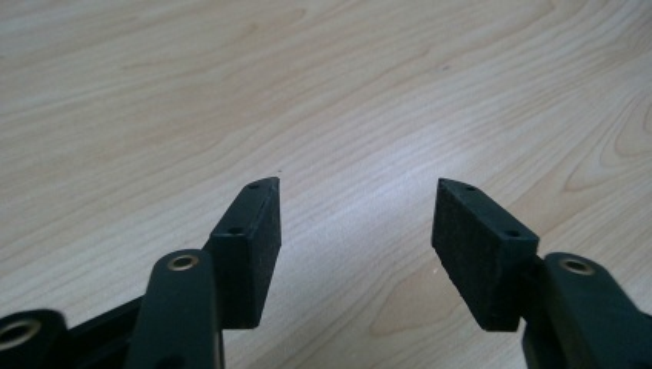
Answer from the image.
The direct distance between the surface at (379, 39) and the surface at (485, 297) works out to 0.22 metres.
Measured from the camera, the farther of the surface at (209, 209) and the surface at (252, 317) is the surface at (209, 209).
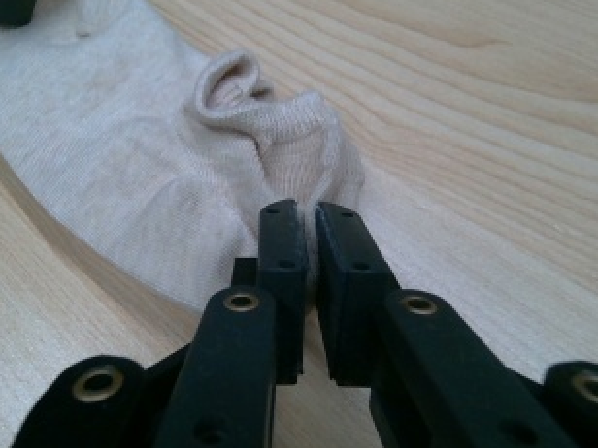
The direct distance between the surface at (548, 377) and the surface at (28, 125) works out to 0.15 metres.
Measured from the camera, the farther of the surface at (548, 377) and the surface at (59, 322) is the surface at (59, 322).
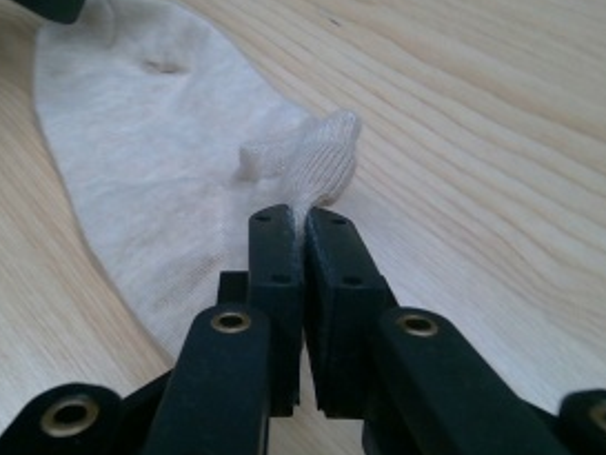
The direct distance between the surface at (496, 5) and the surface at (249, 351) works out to 0.21 metres.
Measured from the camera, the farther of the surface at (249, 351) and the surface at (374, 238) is the surface at (374, 238).
